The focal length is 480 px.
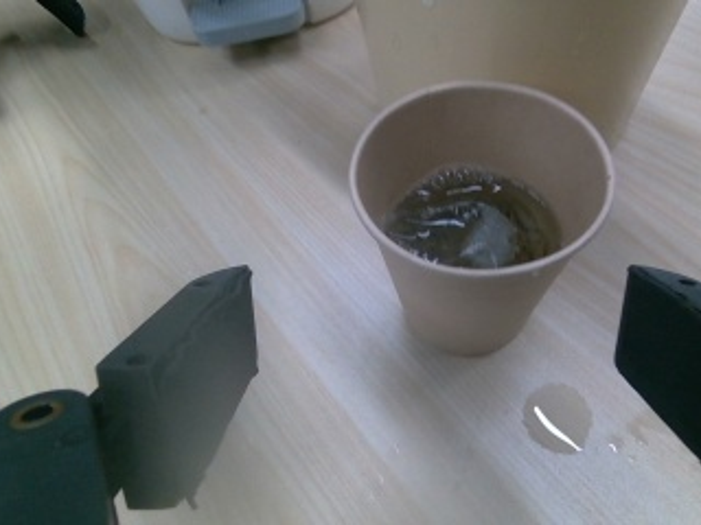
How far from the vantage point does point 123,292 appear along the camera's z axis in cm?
23.2

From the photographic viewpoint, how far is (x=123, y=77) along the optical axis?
1.068 ft

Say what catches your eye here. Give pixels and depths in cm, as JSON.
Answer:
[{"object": "glossy wet drop", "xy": [559, 418], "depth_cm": 16.9}, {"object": "pale wood-grain table", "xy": [95, 197], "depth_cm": 26.9}, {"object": "liquid", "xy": [472, 213], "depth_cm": 16.7}, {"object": "cup", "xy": [478, 292], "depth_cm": 12.5}]

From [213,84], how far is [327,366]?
205 millimetres

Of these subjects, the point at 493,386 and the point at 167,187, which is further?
the point at 167,187

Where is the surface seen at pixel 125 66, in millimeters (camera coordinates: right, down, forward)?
(-150, -132, 331)

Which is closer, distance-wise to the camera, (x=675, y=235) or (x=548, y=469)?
(x=548, y=469)

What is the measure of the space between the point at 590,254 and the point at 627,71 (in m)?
0.08

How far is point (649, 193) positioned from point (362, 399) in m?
0.17

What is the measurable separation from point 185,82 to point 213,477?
0.24 metres

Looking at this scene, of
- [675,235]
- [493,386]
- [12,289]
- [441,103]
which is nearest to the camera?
[441,103]

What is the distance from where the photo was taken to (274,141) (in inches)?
10.67

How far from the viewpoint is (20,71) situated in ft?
1.14

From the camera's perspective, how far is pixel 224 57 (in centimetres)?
32.0

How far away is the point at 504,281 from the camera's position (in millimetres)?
116

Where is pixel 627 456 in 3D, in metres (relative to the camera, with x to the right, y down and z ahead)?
(0.098, 0.069, 0.159)

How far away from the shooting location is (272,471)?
178 millimetres

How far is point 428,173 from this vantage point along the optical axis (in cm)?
17.4
